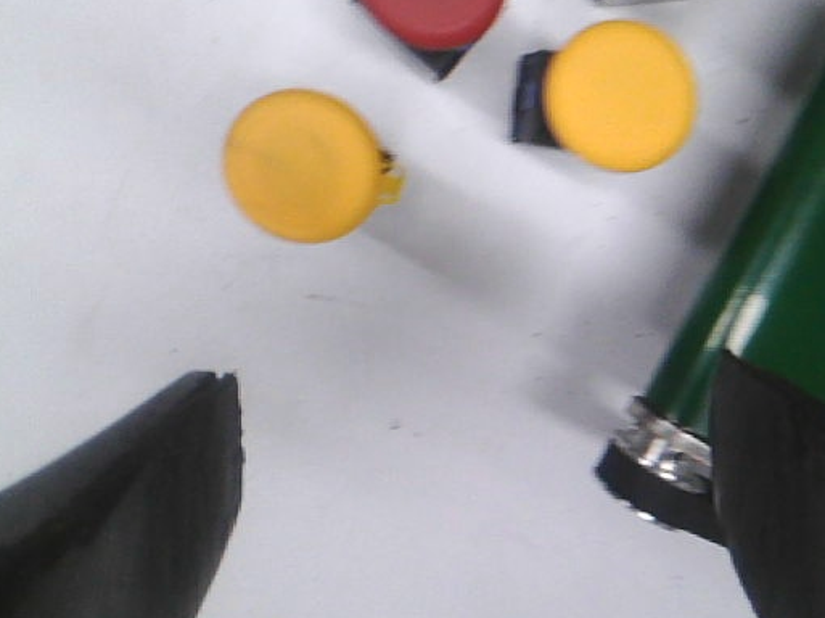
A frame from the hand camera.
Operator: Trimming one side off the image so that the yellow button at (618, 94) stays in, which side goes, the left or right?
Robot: Left.
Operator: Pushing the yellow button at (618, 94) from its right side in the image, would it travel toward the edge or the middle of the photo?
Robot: The middle.
